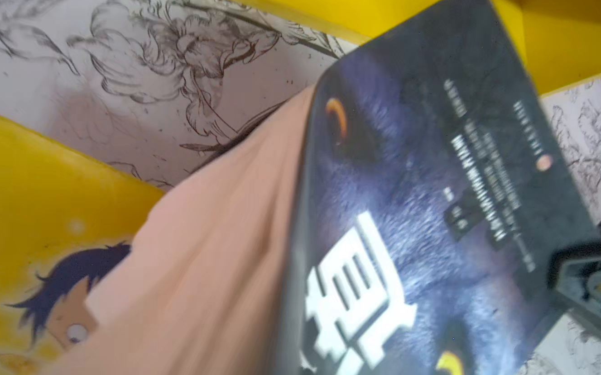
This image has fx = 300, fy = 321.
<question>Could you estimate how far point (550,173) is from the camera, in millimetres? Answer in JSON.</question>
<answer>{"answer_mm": 171}</answer>
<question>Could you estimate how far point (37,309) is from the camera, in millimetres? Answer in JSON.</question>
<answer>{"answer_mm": 99}</answer>
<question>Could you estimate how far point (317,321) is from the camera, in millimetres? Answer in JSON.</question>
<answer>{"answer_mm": 115}</answer>
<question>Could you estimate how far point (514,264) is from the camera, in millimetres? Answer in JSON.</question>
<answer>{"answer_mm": 165}</answer>
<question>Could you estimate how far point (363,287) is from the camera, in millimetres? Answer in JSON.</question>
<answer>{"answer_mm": 129}</answer>
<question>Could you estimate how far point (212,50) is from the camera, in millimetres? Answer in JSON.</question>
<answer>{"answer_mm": 215}</answer>
